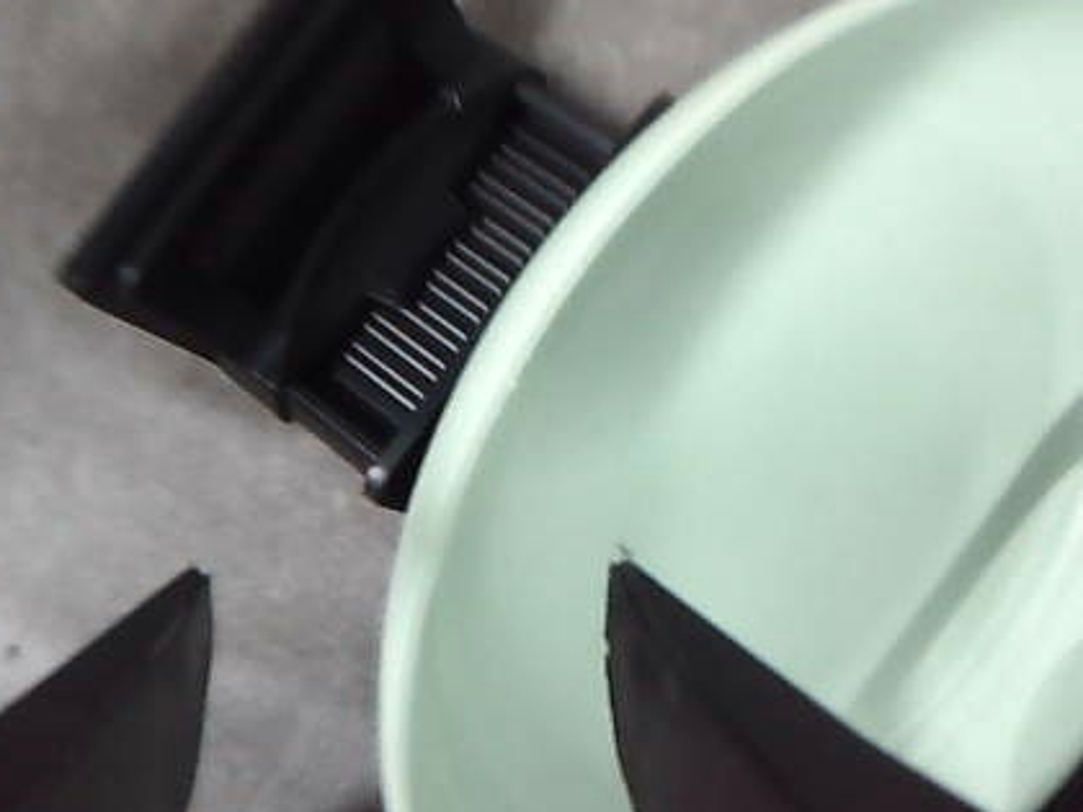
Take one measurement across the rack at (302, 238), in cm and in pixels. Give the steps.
Actual span: about 11.0 cm
Opposite edges: (236, 381), (479, 32)
Span in the image = sqrt((479 - 236)^2 + (381 - 32)^2) = 425 px
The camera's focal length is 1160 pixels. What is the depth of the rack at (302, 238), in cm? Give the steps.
Depth = focal length * actual span / span in the image = 1160 * 11.0 / 425 = 30.0 cm
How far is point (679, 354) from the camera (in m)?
0.190
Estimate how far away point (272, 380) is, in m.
0.300
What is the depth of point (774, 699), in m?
0.090
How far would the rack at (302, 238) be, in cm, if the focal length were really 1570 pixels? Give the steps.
Depth = focal length * actual span / span in the image = 1570 * 11.0 / 425 = 40.6 cm
